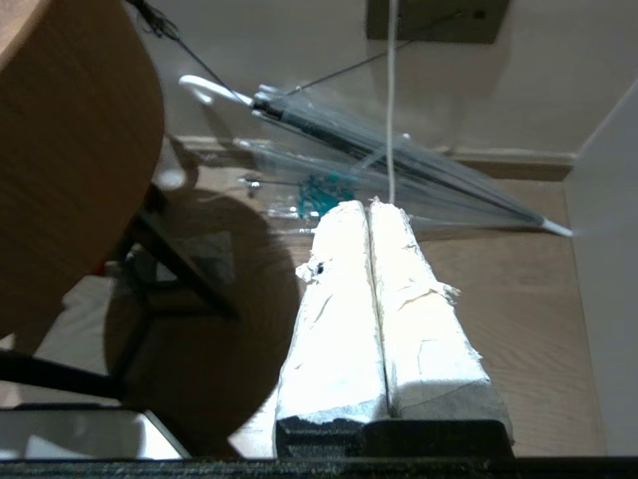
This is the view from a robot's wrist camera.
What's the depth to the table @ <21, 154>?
Approx. 9 in
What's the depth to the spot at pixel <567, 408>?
Approx. 26 in
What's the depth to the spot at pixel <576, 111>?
Approx. 26 in
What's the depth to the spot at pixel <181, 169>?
Approx. 34 in
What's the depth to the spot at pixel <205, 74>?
Approx. 26 in
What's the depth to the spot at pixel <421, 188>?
Approx. 29 in
